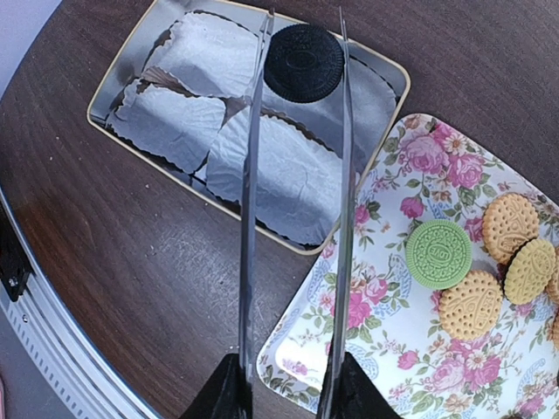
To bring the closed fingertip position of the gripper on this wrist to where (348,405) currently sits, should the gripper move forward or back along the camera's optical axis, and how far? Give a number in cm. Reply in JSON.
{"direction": "back", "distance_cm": 2.5}

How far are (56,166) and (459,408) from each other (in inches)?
16.92

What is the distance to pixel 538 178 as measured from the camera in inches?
6.53

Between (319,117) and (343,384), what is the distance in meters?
0.16

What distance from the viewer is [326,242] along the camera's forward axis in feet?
0.58

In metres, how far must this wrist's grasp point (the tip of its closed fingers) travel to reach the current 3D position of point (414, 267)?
0.11

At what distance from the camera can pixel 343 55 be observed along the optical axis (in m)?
0.14

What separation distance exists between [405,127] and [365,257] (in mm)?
89

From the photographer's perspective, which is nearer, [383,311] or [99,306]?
[383,311]

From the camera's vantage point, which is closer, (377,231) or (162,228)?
(377,231)

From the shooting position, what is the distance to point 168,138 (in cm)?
20.5

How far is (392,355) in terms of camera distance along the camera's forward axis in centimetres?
17.9

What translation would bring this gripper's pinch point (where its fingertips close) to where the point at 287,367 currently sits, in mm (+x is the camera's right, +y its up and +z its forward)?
(1, -60, 101)

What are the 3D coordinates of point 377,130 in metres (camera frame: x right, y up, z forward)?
(0.061, 0.050, 0.183)

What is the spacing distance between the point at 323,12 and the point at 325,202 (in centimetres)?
15.1

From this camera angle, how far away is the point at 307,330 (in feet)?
0.63

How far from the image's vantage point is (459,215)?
175 millimetres

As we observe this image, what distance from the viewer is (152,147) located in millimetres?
206

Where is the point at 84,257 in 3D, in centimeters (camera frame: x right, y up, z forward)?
(-18.6, -4.6, 23.1)

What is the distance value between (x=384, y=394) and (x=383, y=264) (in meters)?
0.10

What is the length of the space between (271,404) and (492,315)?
6.91 inches

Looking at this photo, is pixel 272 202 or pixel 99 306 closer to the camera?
pixel 272 202

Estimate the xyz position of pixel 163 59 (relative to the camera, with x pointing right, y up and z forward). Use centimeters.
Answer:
(-9.8, 12.1, 20.8)

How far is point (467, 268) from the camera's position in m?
0.16

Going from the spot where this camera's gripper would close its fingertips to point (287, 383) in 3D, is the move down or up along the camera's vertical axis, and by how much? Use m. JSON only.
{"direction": "down", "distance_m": 0.071}
